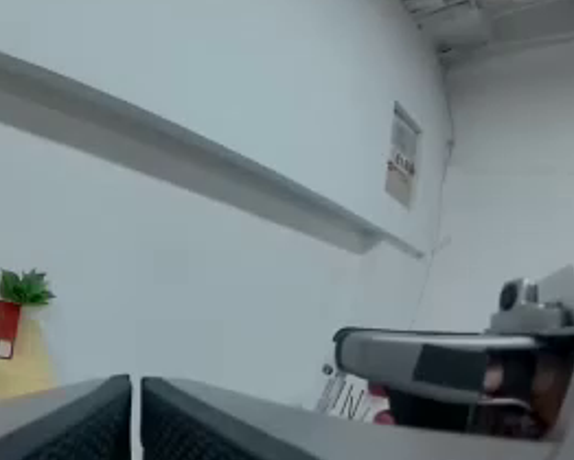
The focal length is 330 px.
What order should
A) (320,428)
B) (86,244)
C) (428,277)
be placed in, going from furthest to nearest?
(428,277)
(86,244)
(320,428)

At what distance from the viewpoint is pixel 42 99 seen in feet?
2.535

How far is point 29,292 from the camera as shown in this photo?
78.3 cm

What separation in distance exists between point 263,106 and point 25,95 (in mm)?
876

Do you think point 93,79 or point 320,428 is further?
point 93,79

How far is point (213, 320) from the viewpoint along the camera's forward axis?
1.394 meters

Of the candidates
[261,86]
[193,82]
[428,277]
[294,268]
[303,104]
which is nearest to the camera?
[193,82]

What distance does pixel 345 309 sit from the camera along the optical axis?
2183 millimetres

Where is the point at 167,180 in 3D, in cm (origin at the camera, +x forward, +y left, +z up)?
(115.1, 42.4, 18.3)

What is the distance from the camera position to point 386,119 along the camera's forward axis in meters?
2.061

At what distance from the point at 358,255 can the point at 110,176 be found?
162.9cm

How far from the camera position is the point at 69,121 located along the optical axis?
0.848m

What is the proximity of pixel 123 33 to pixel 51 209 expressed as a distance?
1.991 ft

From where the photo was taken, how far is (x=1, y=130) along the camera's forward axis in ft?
2.257

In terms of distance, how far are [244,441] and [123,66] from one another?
3.388 feet

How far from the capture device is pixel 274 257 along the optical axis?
5.356ft

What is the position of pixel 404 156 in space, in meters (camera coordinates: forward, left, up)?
(2.322, -0.791, 0.470)

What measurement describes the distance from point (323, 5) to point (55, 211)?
1599mm

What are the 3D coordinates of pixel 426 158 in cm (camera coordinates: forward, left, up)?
(257.6, -104.3, 50.2)

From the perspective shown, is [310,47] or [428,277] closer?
[310,47]

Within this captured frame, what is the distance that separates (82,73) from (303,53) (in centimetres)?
102.3

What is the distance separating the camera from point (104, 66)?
782mm

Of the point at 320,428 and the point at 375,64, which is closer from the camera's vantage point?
the point at 320,428
